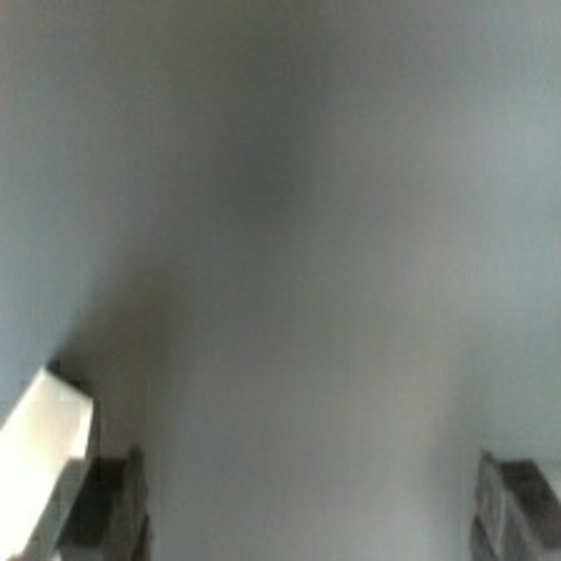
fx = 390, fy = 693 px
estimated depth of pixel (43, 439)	151 millimetres.
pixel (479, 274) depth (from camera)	145 millimetres.
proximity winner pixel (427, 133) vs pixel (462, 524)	Pixel (427, 133).
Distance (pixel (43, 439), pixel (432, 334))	148 millimetres.
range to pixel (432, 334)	148 millimetres.
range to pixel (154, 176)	137 millimetres.
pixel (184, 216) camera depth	139 millimetres.
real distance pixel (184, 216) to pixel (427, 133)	86 millimetres.
